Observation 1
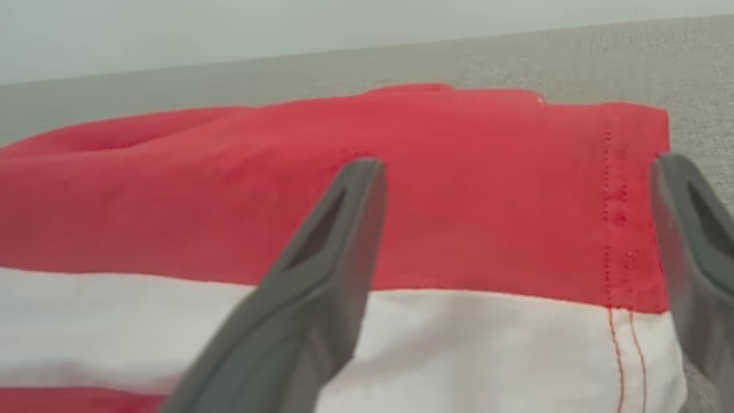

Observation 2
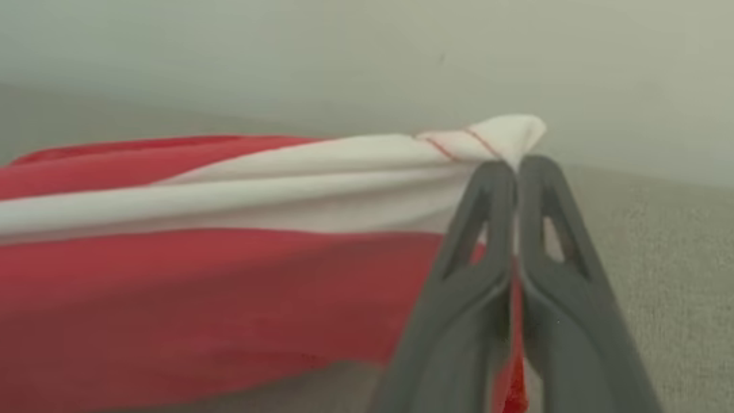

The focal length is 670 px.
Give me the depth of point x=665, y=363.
28.7 cm.
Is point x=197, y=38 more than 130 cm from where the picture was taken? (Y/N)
N.
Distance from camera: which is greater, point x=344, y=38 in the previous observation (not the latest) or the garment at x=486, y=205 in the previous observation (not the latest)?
Point x=344, y=38 in the previous observation (not the latest).
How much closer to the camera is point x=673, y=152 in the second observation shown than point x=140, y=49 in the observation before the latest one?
17.8 cm.
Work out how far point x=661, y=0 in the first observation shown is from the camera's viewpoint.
54.0 cm.
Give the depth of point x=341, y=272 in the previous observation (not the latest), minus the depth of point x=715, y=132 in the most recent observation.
-43.2 cm.
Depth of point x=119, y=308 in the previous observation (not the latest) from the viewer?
21.6 cm.
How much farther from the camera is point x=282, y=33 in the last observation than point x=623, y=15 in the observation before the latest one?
8.7 cm.
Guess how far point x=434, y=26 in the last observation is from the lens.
57.9 cm.
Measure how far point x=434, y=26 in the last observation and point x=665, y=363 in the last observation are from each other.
38.0 cm.
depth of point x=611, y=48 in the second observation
52.3 cm.
